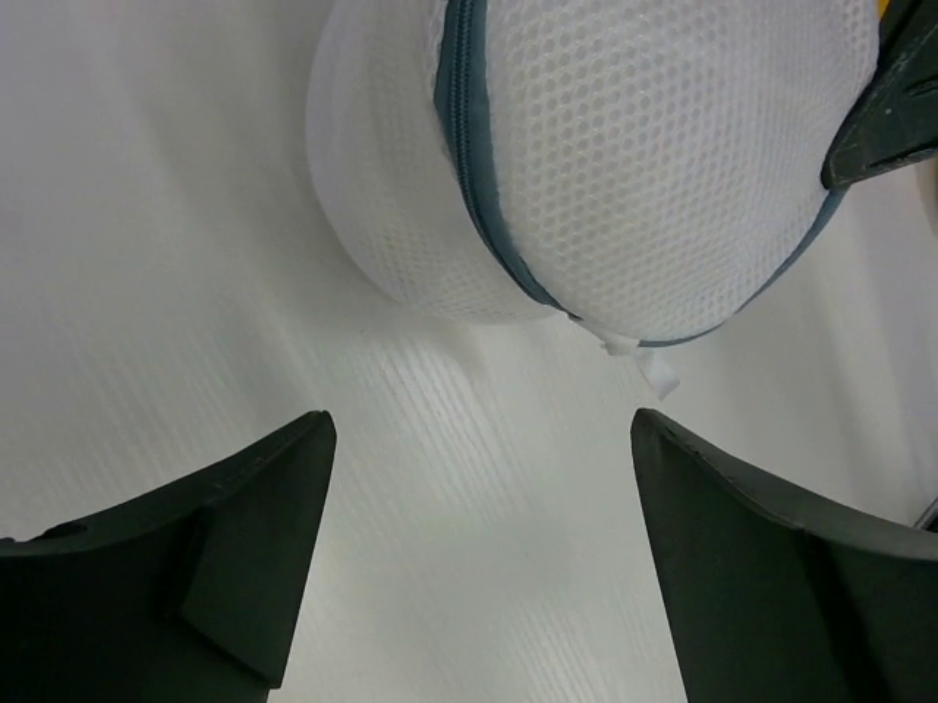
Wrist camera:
How much further along its pointing direction must the tool tip go to reach the level of the bag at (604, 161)?
Answer:
0.050 metres
Give me the side offset to the bag, measured from the fingertips.
Answer:
0.031 metres to the right
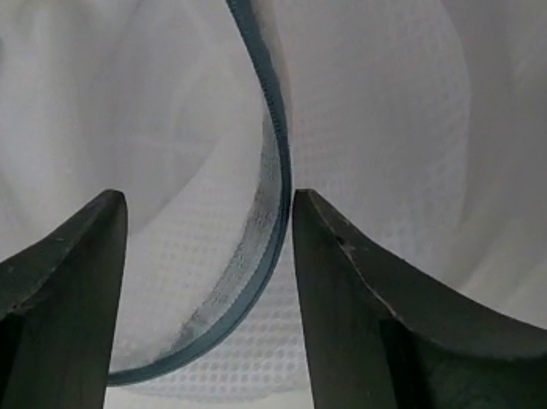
How much further along its pointing direction must the tool tip go to reach the level of the laundry bag at (208, 35)?
Answer:
0.080 metres
